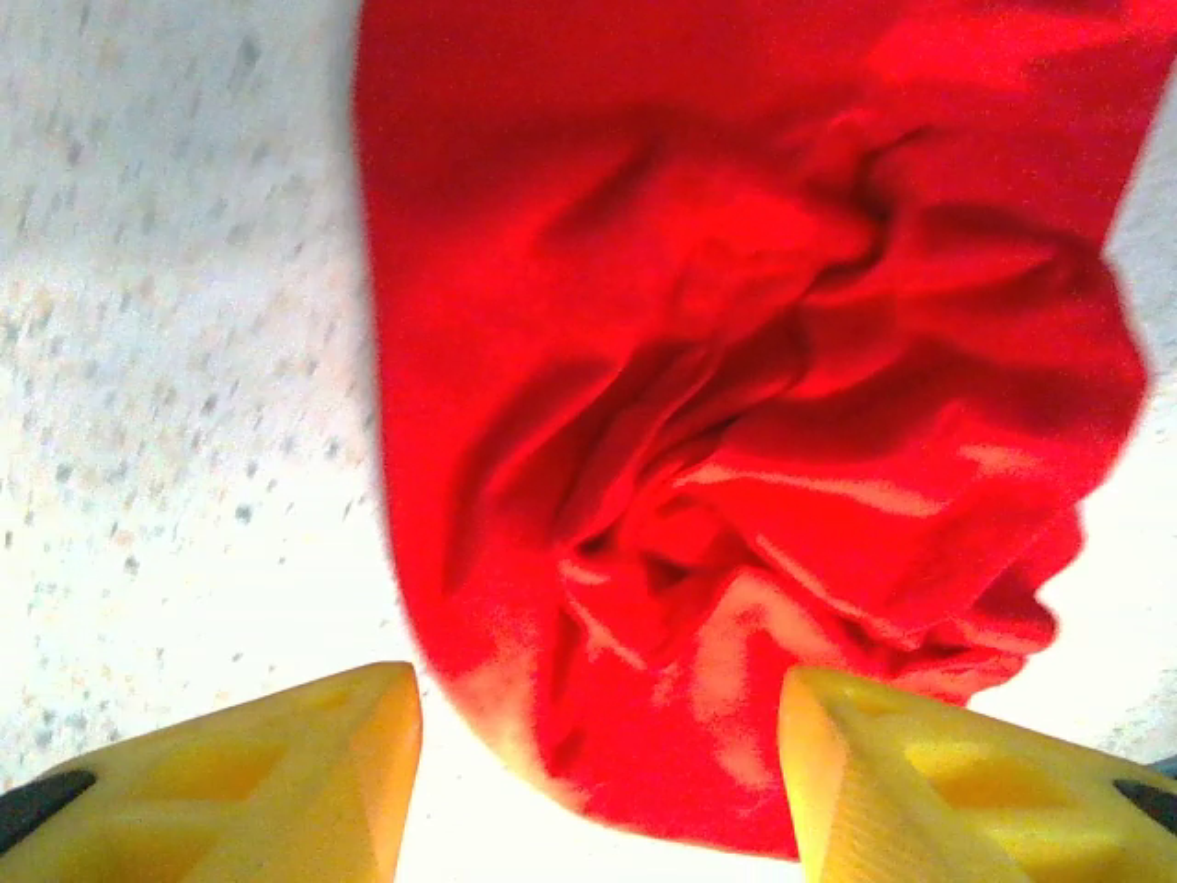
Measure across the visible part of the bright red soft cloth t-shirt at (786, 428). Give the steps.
Real size ~ 21.7 cm
Endpoints: (385, 428), (1130, 428)
Size in pixels = 1130 - 385 = 745 px
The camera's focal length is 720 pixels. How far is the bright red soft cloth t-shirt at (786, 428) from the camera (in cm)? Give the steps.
Depth = focal length * real size / size in pixels = 720 * 21.7 / 745 = 21.0 cm
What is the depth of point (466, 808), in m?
0.226
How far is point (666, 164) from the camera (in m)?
0.186
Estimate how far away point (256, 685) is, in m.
0.191
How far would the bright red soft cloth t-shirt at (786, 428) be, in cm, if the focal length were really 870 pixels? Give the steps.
Depth = focal length * real size / size in pixels = 870 * 21.7 / 745 = 25.3 cm
